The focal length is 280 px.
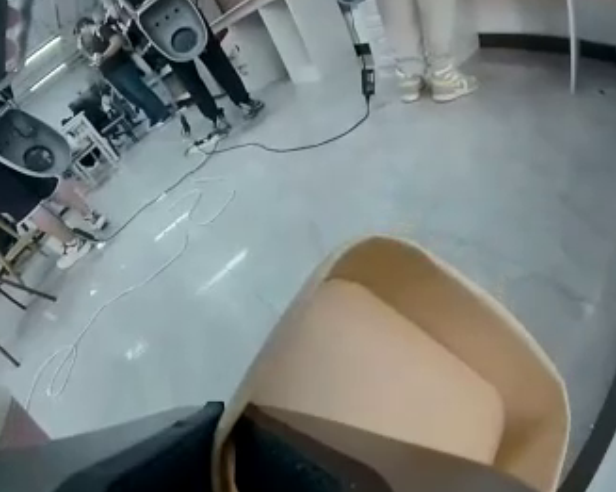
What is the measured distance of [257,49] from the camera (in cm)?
227.4

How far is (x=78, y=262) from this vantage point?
4.227 feet

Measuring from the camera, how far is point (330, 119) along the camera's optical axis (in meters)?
1.382

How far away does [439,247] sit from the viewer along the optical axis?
665 mm

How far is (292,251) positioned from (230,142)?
1.166 meters

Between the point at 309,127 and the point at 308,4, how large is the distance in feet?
3.589

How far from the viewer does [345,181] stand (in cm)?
96.4

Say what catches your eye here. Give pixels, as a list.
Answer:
- container [415,385]

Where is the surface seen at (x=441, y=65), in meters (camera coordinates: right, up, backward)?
(0.572, 0.722, -1.057)

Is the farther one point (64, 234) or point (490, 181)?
point (64, 234)

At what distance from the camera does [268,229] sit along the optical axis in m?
0.917

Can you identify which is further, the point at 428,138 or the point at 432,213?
the point at 428,138

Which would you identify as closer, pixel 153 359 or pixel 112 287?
pixel 153 359

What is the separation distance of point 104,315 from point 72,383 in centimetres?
28.5

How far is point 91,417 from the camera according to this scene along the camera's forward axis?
1.833 ft

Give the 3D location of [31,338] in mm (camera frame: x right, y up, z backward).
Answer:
(-1332, -456, -919)

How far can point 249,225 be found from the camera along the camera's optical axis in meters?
0.966

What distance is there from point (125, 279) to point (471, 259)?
117.1 cm
